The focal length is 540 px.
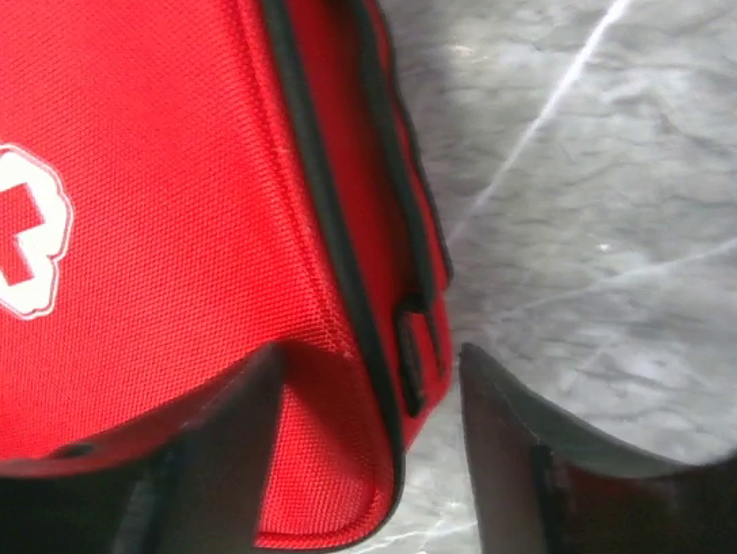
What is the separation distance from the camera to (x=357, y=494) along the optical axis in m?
0.148

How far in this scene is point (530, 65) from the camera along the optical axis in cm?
19.4

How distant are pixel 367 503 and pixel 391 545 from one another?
0.483ft

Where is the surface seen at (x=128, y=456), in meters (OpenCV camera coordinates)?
(-0.032, 0.024, 0.071)

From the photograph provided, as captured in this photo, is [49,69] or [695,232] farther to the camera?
[695,232]

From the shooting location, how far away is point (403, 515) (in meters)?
0.266

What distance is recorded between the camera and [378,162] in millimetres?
162

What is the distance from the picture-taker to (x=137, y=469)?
0.211ft

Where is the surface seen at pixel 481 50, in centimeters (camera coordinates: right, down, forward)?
(4.2, -8.5, 19.9)

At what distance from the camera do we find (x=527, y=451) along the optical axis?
7.4 cm

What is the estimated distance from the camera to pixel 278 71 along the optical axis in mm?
127

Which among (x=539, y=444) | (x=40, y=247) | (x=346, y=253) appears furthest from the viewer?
(x=40, y=247)

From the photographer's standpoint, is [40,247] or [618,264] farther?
[618,264]

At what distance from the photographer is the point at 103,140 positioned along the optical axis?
15.2 centimetres

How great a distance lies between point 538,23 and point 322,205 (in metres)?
0.118

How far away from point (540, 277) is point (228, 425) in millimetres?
156

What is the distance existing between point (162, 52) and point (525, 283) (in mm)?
151

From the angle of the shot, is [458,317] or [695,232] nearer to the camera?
[695,232]

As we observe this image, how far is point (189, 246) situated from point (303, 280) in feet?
0.122

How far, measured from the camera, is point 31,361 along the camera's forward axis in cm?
18.6

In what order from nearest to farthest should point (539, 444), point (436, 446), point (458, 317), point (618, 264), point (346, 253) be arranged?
1. point (539, 444)
2. point (346, 253)
3. point (618, 264)
4. point (458, 317)
5. point (436, 446)

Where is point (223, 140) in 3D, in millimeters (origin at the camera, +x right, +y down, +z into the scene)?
(-36, -34, 135)

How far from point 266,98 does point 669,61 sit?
0.457 ft
